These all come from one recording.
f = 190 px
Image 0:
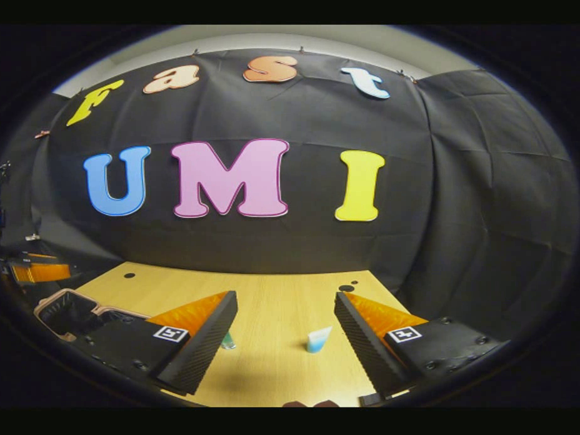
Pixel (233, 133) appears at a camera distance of 51.9 centimetres.
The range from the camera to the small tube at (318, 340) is 29.0 centimetres.
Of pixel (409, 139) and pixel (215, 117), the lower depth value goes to pixel (215, 117).
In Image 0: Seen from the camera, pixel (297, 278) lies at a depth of 66.6 centimetres.
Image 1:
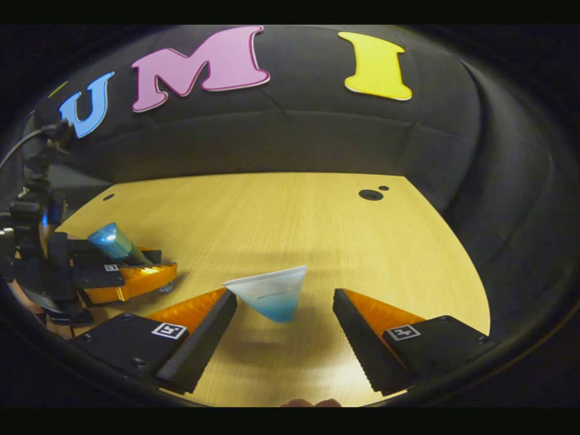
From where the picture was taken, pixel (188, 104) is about 33.8 centimetres away.
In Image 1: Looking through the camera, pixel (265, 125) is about 40.9 centimetres away.
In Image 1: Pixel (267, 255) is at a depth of 23.8 centimetres.
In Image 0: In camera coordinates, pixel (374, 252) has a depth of 68.9 centimetres.
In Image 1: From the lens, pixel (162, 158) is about 47.8 centimetres away.
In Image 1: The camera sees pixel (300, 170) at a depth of 51.5 centimetres.
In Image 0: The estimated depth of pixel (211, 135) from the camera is 51.0 centimetres.
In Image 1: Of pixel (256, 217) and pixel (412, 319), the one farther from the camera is pixel (256, 217).
